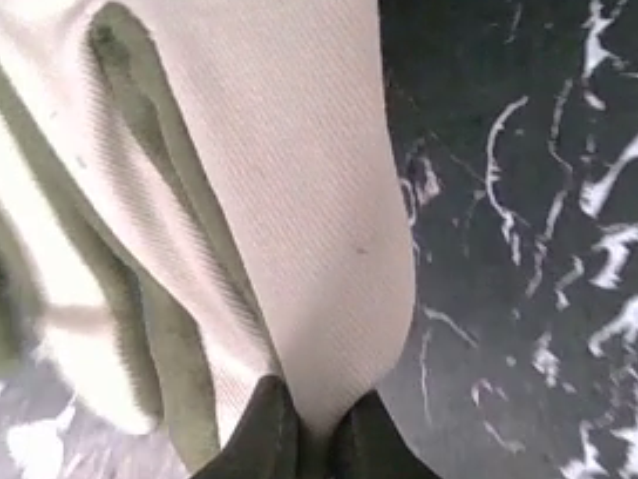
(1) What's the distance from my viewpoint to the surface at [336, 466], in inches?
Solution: about 4.5 in
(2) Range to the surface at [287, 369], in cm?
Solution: about 13.4 cm
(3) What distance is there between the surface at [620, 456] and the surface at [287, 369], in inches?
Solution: about 5.7 in
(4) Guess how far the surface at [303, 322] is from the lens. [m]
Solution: about 0.132 m
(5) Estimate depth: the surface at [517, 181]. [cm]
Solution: about 22.2 cm
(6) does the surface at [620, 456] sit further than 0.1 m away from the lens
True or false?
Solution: true
